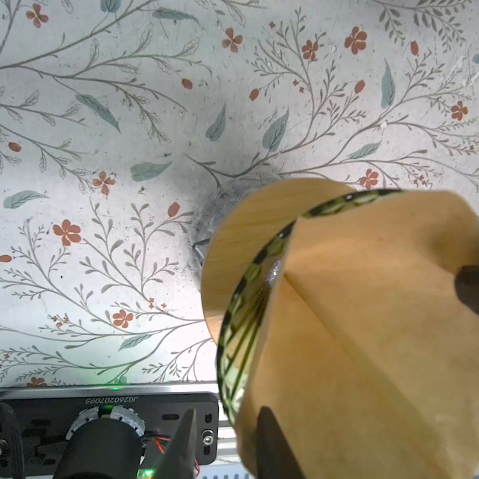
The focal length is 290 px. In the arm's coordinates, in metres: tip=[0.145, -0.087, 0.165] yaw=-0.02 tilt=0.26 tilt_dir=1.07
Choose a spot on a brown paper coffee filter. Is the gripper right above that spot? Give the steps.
Brown paper coffee filter: at (436, 407)
Spot straight below the gripper: (222, 428)
Gap right in the picture ≈ 0.078 m
Gap up in the picture ≈ -0.002 m
Picture right, in the arm's axes = (cos(yaw), sin(yaw)) = (cos(-0.02), sin(-0.02)) = (1.000, -0.020)
Picture up, in the arm's axes = (-sin(yaw), cos(yaw)) = (0.020, 1.000)
Move = gap right × picture right + gap up × picture up = 0.078 × (1.000, -0.020) + (-0.002) × (0.020, 1.000) = (0.078, -0.004) m
Goal = tip + move = (0.145, -0.087) + (0.078, -0.004) = (0.223, -0.091) m
Distance to move = √(0.078² + (-0.004)²) = 0.078 m
Lined up (within 0.02 m)? 0.078 ≥ 0.02, so no
